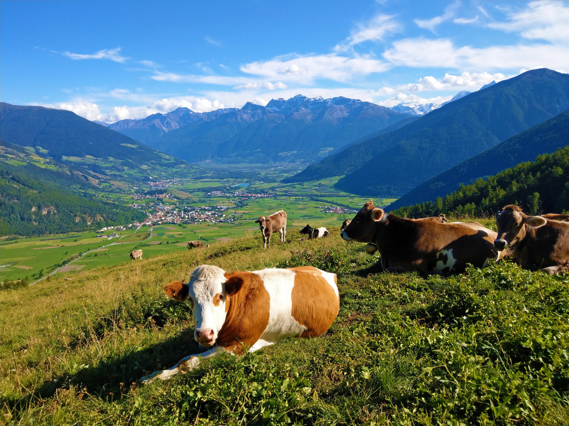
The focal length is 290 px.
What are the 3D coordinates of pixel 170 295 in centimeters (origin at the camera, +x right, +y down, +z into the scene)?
(-191, 139, 481)

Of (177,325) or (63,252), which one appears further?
(63,252)

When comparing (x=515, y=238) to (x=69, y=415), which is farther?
(x=515, y=238)

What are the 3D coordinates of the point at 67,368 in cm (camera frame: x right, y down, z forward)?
(-397, 285, 526)

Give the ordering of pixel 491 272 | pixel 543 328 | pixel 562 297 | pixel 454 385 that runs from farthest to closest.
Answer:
pixel 491 272 > pixel 562 297 > pixel 543 328 > pixel 454 385

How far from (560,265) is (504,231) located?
1.37m

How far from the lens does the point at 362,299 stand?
267 inches

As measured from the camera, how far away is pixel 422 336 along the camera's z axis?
4477mm

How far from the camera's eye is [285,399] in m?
3.58

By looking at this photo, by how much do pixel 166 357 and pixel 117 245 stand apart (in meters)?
83.3

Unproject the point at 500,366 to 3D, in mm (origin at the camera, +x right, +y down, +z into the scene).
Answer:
(2577, 1834, 3436)

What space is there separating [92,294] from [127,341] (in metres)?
7.27

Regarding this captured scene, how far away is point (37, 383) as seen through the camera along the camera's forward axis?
511 cm

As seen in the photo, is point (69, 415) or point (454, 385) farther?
point (69, 415)

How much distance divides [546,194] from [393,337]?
54.4 metres

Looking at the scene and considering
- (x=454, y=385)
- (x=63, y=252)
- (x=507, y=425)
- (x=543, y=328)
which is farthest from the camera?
(x=63, y=252)

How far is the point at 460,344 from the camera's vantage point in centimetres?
391

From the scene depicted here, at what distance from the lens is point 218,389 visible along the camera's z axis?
12.4ft

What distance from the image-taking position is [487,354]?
3.77 meters

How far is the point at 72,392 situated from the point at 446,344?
18.3 ft

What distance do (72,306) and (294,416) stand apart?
10.7 m

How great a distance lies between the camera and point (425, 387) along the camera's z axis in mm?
3367

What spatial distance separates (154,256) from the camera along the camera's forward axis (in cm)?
2781
